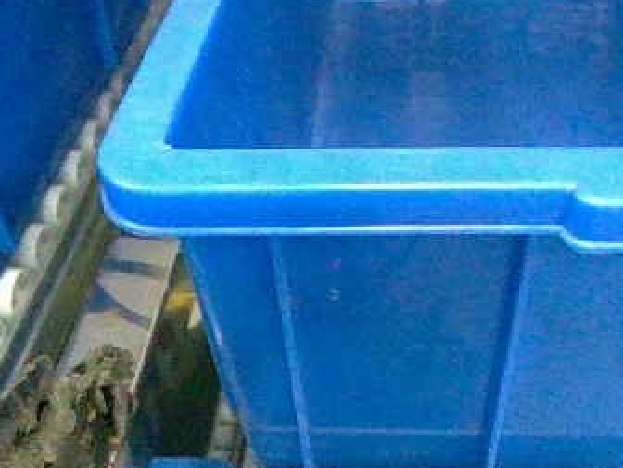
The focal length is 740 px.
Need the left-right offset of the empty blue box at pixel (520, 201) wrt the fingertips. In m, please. right 0.026
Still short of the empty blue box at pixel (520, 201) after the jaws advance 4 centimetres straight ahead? yes
